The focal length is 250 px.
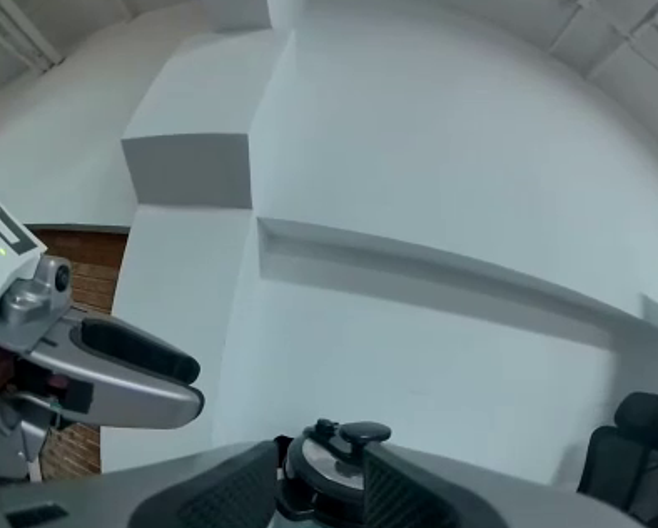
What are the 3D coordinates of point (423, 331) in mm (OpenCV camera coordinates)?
(319, 218, 793)

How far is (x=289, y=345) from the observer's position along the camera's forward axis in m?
0.768

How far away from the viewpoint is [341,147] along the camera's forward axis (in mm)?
786

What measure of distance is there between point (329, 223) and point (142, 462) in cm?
89.5

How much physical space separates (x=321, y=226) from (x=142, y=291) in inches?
21.36

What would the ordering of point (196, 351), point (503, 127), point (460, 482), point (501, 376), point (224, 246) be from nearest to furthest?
point (460, 482) → point (196, 351) → point (224, 246) → point (501, 376) → point (503, 127)

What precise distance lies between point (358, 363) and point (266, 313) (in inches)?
13.46

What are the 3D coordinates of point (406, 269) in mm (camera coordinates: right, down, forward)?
(265, 15, 850)

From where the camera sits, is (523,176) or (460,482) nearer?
(460,482)

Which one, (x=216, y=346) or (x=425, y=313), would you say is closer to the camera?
(x=216, y=346)

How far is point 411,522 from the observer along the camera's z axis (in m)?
0.052

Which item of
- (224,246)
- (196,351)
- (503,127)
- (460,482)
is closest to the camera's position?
(460,482)

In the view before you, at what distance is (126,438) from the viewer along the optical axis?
0.502 m

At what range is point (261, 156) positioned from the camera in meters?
0.681

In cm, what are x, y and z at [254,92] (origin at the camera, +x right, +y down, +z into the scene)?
(-19.0, -46.1, 62.1)

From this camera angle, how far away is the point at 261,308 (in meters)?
0.800

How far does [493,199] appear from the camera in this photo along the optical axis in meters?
0.761

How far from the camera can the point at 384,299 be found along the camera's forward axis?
819mm

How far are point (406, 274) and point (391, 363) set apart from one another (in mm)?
303

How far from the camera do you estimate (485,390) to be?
29.09 inches

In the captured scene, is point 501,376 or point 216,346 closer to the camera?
point 216,346

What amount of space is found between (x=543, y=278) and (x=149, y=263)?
4.015 feet

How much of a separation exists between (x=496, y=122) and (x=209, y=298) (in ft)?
3.913
